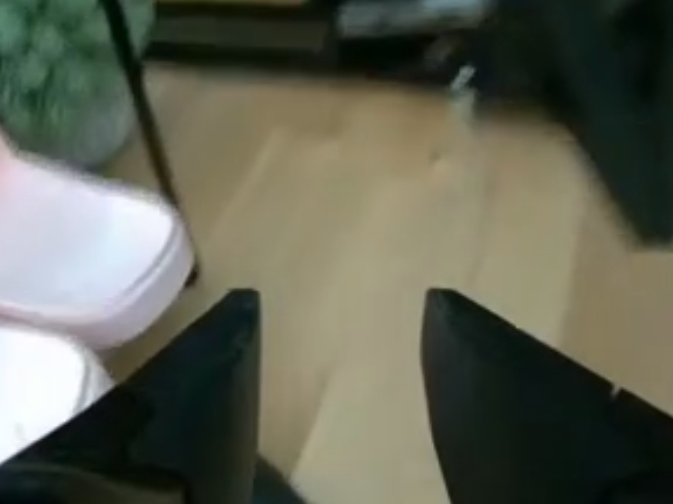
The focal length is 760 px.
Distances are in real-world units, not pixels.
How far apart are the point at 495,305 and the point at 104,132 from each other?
0.812 feet

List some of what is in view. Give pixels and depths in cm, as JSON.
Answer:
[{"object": "small green plant", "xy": [8, 26], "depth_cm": 37.2}]

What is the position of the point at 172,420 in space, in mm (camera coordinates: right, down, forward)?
(-15, 15, 68)

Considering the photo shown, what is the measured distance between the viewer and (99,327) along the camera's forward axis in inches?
11.88

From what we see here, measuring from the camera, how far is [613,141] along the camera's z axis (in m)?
0.210

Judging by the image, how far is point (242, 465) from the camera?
0.316 ft

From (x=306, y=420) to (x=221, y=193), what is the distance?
0.159 metres

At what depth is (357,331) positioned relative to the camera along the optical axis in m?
0.371

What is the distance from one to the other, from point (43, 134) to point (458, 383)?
0.372 meters

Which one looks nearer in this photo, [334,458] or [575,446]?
[575,446]

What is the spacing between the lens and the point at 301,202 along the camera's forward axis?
433mm

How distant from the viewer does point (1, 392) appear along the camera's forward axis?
11.07 inches

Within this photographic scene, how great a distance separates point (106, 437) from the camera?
64 mm

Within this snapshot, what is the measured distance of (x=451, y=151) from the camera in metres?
0.445

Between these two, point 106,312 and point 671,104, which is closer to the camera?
point 671,104

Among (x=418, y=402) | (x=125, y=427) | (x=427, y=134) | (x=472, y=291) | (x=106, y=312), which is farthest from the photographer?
(x=427, y=134)

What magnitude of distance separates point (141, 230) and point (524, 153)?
22.3cm

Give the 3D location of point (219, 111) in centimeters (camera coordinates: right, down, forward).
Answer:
(-7.9, -9.4, 49.8)
